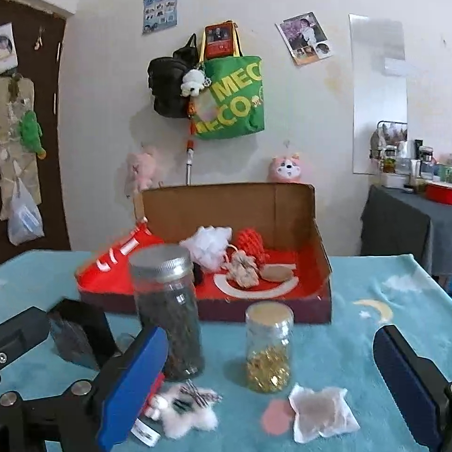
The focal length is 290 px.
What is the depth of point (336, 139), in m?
1.326
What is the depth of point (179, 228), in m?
0.586
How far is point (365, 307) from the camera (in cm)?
38.7
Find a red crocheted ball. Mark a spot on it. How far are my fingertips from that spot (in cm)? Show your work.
Where the fingertips would meet: at (271, 329), depth ≈ 12.9 cm
Red crocheted ball: at (248, 241), depth ≈ 51.1 cm
Forward = object depth - fingertip depth = 51.1 - 12.9 = 38.2 cm
Right of the fingertips ≈ -3.6 cm
Down from the fingertips ≈ -5.1 cm
Straight-line distance = √(forward² + right² + down²) = √(38.2² + (-3.6)² + (-5.1)²) = 38.7 cm
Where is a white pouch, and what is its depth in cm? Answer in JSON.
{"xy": [25, 220], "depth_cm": 105.4}
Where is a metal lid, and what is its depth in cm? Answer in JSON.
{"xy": [160, 262], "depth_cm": 22.2}
